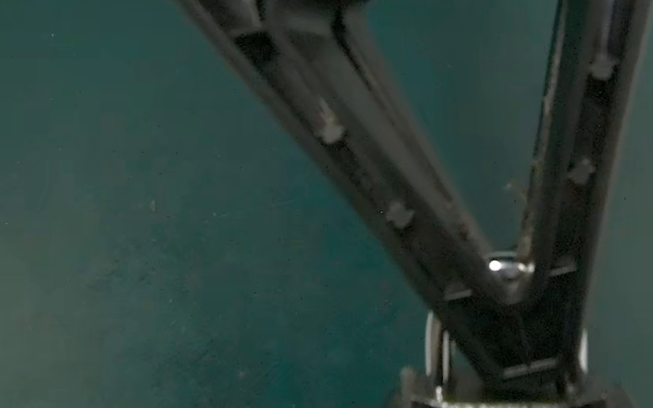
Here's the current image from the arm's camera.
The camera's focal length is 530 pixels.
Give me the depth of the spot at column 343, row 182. 76 mm
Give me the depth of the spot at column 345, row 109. 72 mm
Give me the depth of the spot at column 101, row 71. 367 mm
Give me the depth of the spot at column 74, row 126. 354 mm
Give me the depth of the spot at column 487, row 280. 80 mm
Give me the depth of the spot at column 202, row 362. 327 mm
